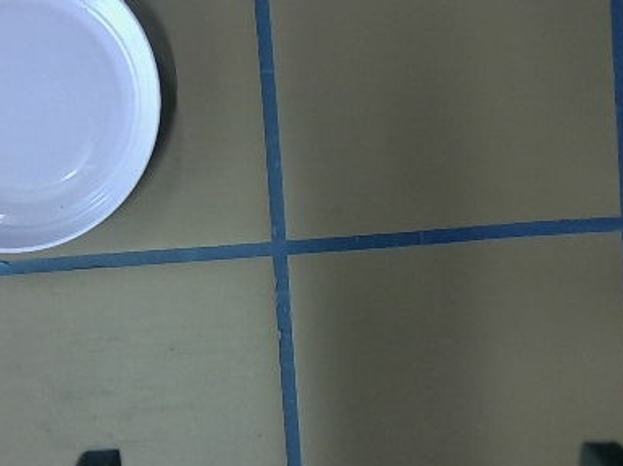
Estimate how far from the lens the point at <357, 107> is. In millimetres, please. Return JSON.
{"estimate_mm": 507}
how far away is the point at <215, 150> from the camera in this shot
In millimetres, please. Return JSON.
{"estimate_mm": 508}
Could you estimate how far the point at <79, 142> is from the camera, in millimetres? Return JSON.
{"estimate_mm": 502}
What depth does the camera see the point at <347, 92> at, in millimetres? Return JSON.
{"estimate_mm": 506}
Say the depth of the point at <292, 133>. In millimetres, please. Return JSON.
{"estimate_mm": 508}
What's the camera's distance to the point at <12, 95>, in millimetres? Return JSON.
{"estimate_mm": 498}
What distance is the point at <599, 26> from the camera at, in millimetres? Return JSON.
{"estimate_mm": 506}
